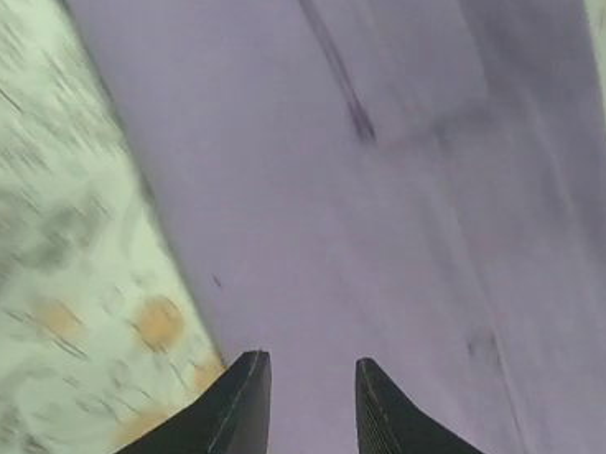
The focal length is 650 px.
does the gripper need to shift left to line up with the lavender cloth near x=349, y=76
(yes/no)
No.
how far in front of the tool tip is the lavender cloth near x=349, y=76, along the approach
Roughly 15.7 centimeters.
